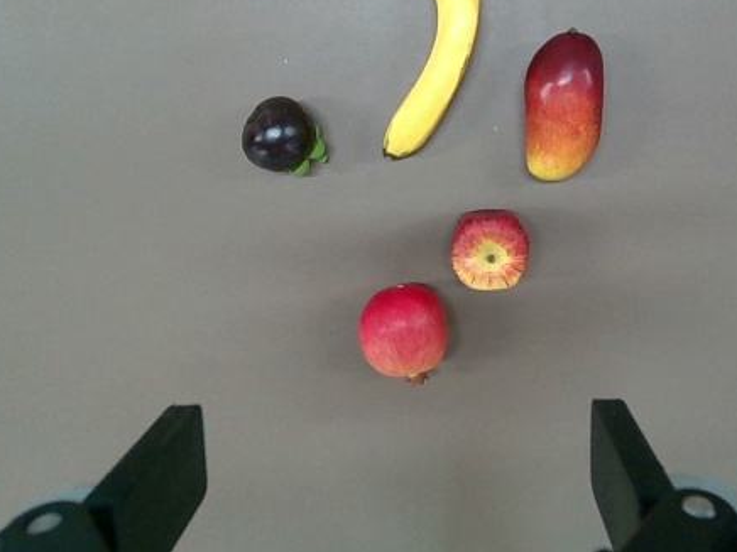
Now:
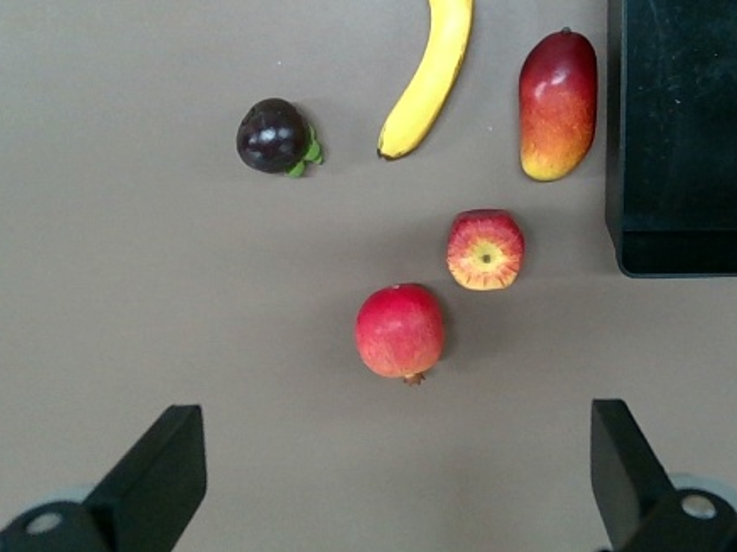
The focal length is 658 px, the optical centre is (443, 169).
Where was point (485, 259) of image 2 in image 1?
[490, 259]
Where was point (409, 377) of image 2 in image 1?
[413, 376]
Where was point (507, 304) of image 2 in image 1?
[512, 304]
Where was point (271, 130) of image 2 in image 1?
[277, 129]
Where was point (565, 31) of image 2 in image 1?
[571, 32]
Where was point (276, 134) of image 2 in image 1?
[282, 132]
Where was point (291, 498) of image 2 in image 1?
[293, 497]
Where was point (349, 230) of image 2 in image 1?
[353, 229]
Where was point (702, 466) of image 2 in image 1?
[705, 466]
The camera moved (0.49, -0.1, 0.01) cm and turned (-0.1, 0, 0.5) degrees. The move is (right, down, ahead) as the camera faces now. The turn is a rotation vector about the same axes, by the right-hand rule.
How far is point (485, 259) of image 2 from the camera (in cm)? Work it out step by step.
Same point in image 1: (490, 259)
Lens distortion: small
Without the rotation = (490, 259) rotated by (0.1, 0, -0.5) degrees = (491, 257)
Disparity in x = 491 - 485 = 6 px, too small to triangulate
Depth ≈ 52.7 cm
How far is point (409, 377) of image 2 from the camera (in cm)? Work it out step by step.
Same point in image 1: (413, 376)
Lens distortion: small
Without the rotation = (413, 376) rotated by (0.1, 0, -0.5) degrees = (415, 375)
Disparity in x = 415 - 409 = 6 px, too small to triangulate
Depth ≈ 55.6 cm
